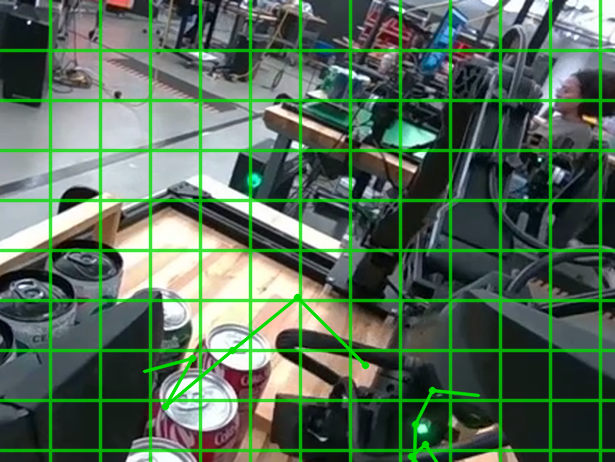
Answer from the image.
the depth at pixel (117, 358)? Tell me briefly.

Somewhere near 80mm.

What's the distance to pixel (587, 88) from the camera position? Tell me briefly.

2880mm or so.

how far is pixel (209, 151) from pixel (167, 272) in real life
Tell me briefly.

I'd say 3129mm.

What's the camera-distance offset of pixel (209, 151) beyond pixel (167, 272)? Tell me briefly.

By about 3000mm.

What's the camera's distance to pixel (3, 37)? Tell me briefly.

2999mm or so.

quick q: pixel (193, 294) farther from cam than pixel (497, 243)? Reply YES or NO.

YES

